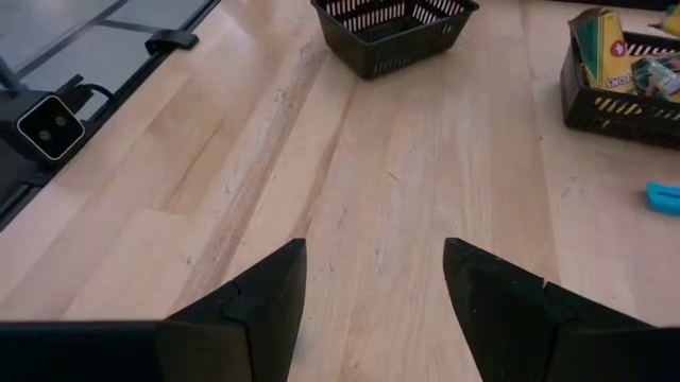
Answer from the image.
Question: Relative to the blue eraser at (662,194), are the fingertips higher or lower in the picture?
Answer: lower

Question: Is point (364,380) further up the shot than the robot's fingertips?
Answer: no

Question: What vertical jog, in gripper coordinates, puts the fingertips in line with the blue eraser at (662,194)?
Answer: 4.4 cm down

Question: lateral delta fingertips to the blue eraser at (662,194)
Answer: 24.9 cm to the right

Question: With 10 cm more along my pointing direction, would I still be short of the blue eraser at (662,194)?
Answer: yes

